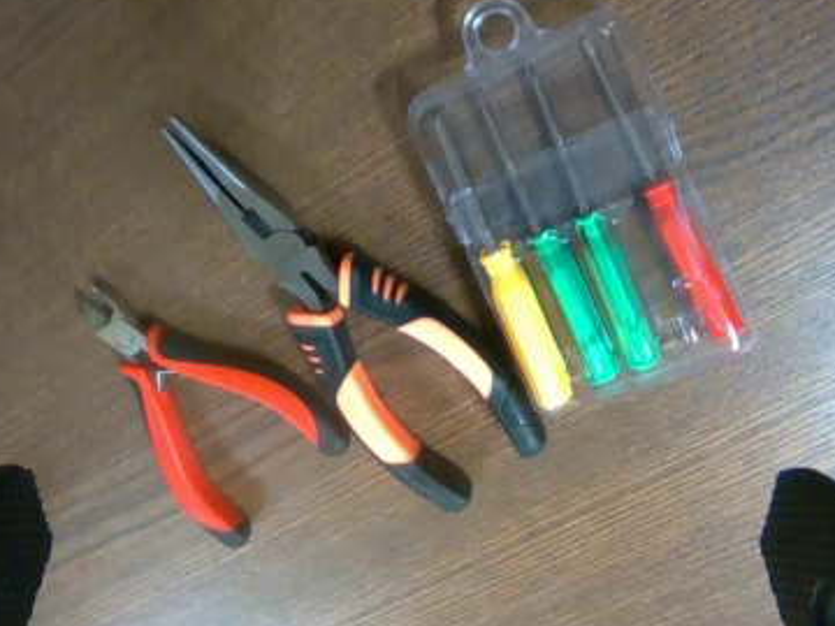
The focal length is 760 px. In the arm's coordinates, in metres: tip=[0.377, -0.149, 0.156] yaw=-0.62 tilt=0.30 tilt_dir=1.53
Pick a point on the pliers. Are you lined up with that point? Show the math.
Pliers: pixel (344, 284)
Spot straight below the gripper: (482, 260)
Error right in the picture ≈ -0.045 m
Error up in the picture ≈ -0.010 m
Picture right, in the arm's axes = (cos(yaw), sin(yaw)) = (cos(-0.62), sin(-0.62)) = (0.814, -0.581)
Picture up, in the arm's axes = (-sin(yaw), cos(yaw)) = (0.581, 0.814)
Move = error right × picture right + error up × picture up = -0.045 × (0.814, -0.581) + (-0.010) × (0.581, 0.814) = (-0.042, 0.018) m
Target = tip + move = (0.377, -0.149) + (-0.042, 0.018) = (0.335, -0.131) m
Distance to move = √((-0.042)² + 0.018²) = 0.046 m
Lined up (within 0.02 m)? 0.046 ≥ 0.02, so no
